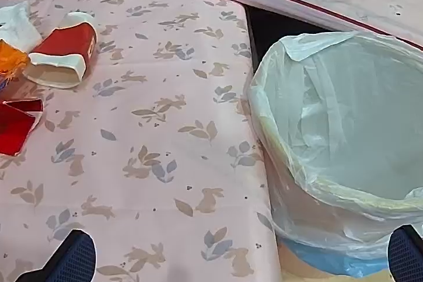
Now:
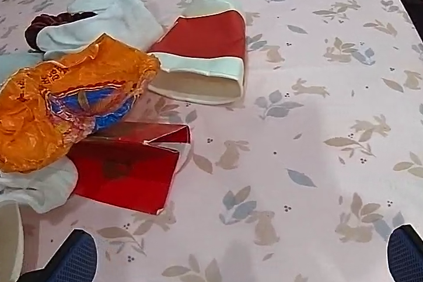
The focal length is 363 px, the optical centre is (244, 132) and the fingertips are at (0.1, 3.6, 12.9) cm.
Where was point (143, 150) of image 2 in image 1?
[15, 117]
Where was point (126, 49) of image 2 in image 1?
[12, 50]
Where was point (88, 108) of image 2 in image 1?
out of view
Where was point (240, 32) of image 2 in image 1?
[87, 38]
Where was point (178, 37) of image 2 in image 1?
[50, 42]
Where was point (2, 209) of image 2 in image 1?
out of view
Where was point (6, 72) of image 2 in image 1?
out of view
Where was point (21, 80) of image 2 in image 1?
out of view
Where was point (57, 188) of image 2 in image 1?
out of view
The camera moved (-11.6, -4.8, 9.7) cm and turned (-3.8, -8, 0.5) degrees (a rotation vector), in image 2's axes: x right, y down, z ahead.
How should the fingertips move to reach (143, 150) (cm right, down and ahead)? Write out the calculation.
Same point in image 1: (15, 117)
Lens distortion: too large to triangulate
Depth: about 24.7 cm
Right of the camera: about -7.1 cm
Down from the camera: about 1.2 cm
From the fingertips = (right, down, depth) - fingertips = (-7.1, 1.2, 24.7) - (0.1, 3.6, 12.9) = (-7.2, -2.4, 11.8) cm
Between the fingers? no
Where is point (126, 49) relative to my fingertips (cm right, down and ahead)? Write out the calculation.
Same point in image 1: (12, 50)
Lens distortion: too large to triangulate
Depth: about 24.9 cm
Right of the camera: about -8.5 cm
Down from the camera: about -6.1 cm
From the fingertips = (right, down, depth) - fingertips = (-8.5, -6.1, 24.9) - (0.1, 3.6, 12.9) = (-8.6, -9.7, 12.0) cm
Between the fingers? no
